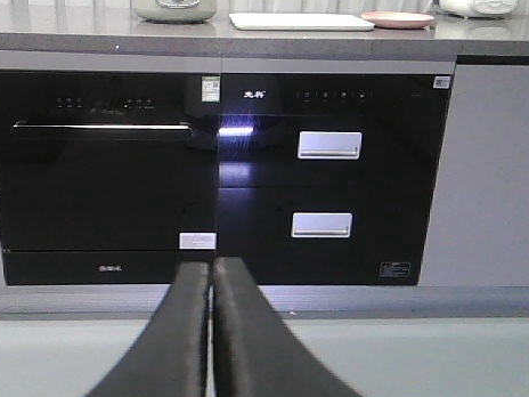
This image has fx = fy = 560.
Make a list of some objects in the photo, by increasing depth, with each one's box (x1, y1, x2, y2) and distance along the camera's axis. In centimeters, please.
- white cutting board: [229, 13, 374, 31]; 153.5 cm
- pink plate: [361, 11, 434, 29]; 155.1 cm

